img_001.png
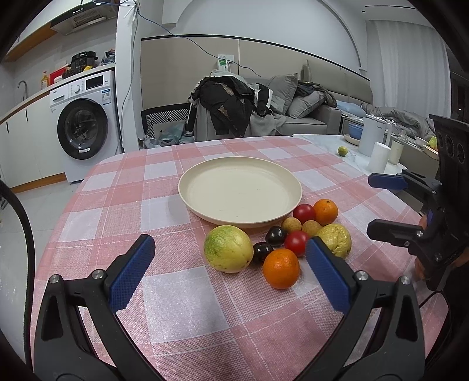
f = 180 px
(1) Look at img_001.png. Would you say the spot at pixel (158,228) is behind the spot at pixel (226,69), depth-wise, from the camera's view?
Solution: No
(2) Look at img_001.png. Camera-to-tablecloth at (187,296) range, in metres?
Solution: Its depth is about 0.146 meters.
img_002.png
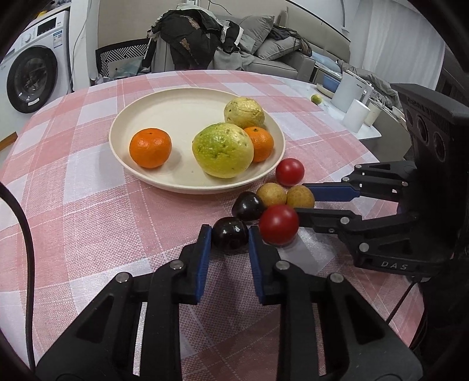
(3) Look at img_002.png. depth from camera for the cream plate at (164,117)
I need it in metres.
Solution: Depth: 0.215 meters.
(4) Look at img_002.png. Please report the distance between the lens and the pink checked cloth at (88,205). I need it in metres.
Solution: Depth: 0.123 meters.
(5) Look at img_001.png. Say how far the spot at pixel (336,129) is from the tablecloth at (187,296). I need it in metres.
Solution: 1.896 meters or so.
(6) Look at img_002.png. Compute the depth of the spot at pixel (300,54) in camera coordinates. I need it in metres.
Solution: Depth: 1.227 meters.
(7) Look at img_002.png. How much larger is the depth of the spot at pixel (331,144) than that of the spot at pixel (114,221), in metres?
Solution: The spot at pixel (331,144) is farther by 0.150 meters.
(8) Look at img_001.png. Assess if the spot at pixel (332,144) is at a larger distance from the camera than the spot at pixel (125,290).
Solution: Yes
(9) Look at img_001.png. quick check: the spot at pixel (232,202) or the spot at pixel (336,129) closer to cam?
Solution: The spot at pixel (232,202), by the look of it.
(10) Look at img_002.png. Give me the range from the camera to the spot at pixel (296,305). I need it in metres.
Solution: It's roughly 0.053 meters from the lens.
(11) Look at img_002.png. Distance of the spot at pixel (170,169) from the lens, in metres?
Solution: It's roughly 0.163 meters from the lens.
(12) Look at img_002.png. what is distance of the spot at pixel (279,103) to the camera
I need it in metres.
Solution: Roughly 0.339 meters from the viewpoint.
